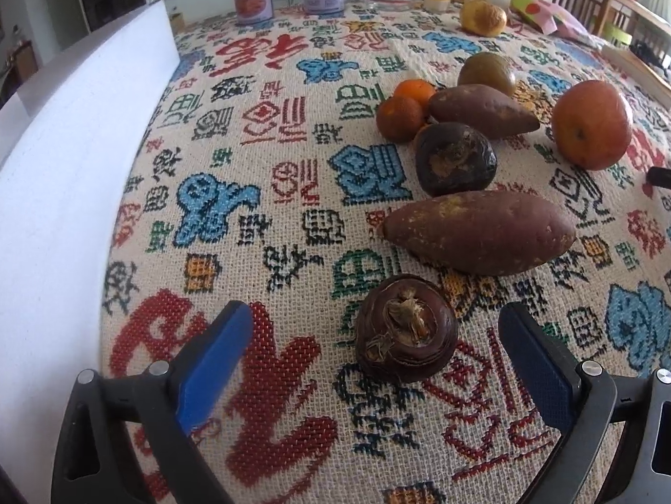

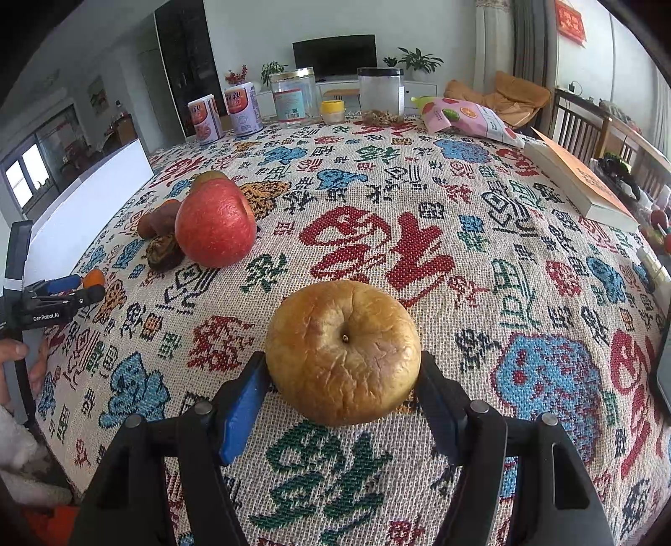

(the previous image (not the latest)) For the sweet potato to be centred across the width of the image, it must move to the left.
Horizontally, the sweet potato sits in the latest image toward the left.
